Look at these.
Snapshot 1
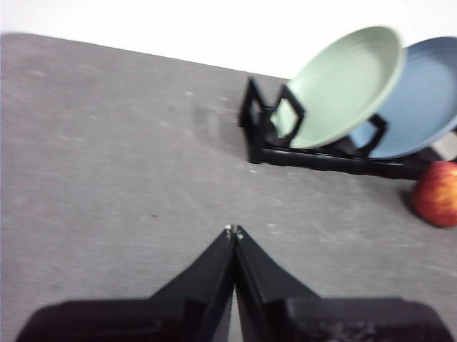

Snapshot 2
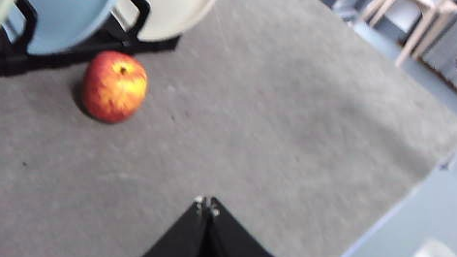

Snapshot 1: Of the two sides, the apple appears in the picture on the right.
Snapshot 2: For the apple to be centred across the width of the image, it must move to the right.
